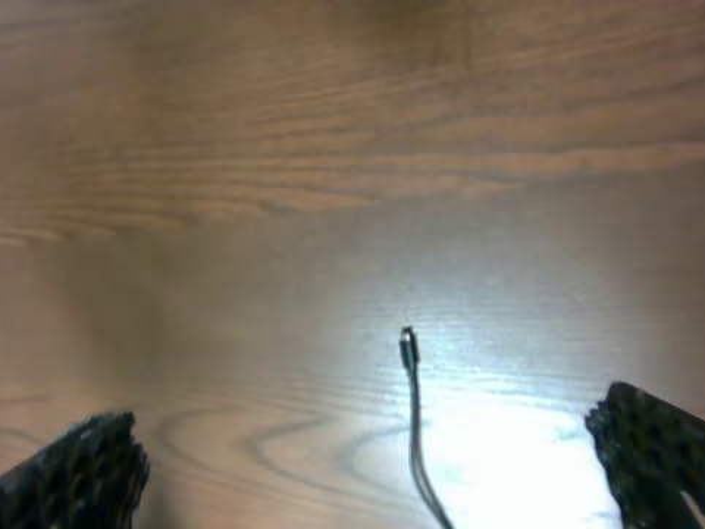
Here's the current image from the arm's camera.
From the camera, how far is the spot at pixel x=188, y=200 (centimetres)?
42.6 centimetres
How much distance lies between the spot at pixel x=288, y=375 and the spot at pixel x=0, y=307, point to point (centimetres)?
38.1 centimetres
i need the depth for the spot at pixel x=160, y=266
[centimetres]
45.3 centimetres
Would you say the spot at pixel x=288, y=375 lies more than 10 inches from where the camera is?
yes
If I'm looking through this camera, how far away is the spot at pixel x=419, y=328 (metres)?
0.373 metres
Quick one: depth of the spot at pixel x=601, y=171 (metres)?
0.308 metres
